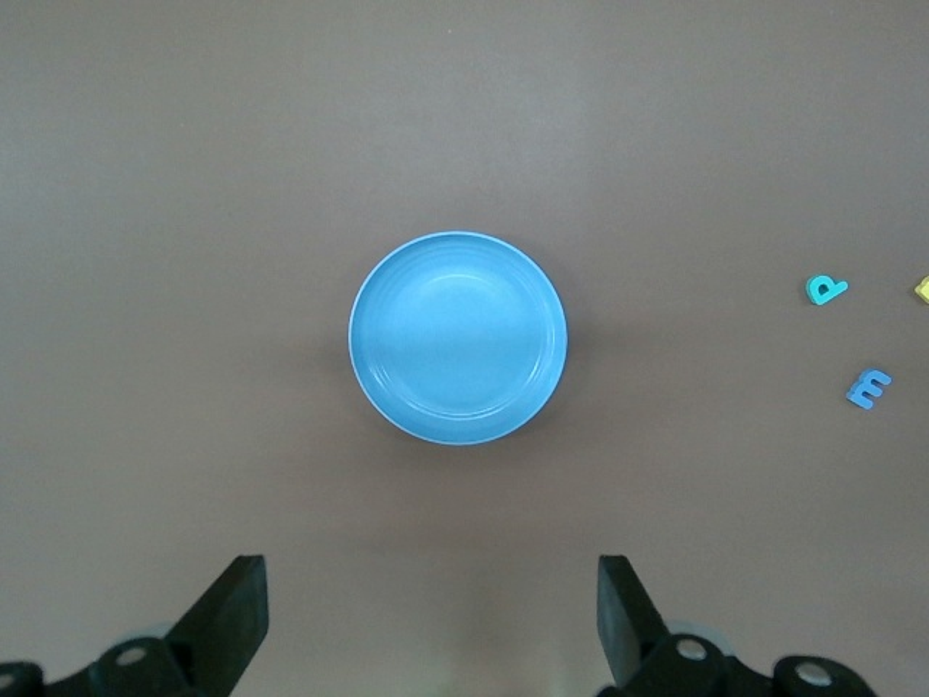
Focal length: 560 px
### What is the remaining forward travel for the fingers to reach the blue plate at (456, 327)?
36.3 centimetres ahead.

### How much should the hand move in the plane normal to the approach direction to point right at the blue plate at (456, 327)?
You'd move 0.2 centimetres left and 5.6 centimetres up.

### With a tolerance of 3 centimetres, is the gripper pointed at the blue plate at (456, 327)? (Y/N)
N.

